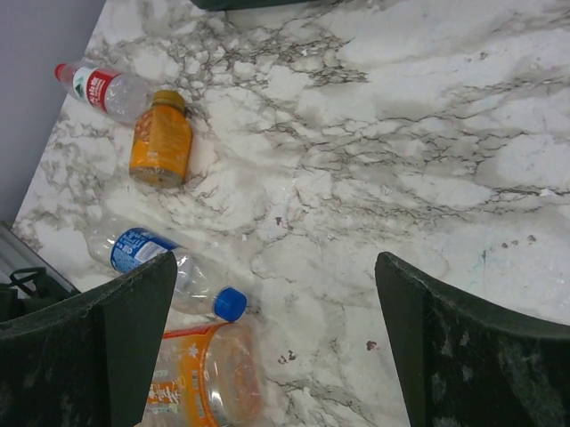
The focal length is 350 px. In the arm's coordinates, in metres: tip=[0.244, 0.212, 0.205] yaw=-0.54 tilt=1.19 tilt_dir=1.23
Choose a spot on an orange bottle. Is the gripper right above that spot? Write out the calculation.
Orange bottle: at (163, 132)
Where the gripper would land: (378, 287)
Offset right in the picture ≈ -0.223 m
Offset up in the picture ≈ 0.186 m
Picture right, in the arm's axes = (cos(yaw), sin(yaw)) = (cos(-0.54), sin(-0.54)) = (0.858, -0.514)
Picture up, in the arm's axes = (-sin(yaw), cos(yaw)) = (0.514, 0.858)
Move = offset right * picture right + offset up * picture up = -0.223 * (0.858, -0.514) + 0.186 * (0.514, 0.858) = (-0.096, 0.274) m
Goal = tip + move = (0.244, 0.212) + (-0.096, 0.274) = (0.148, 0.486) m
Distance to move = sqrt((-0.096)^2 + 0.274^2) = 0.290 m
Lined up (within 0.02 m)? 0.290 >= 0.02, so no
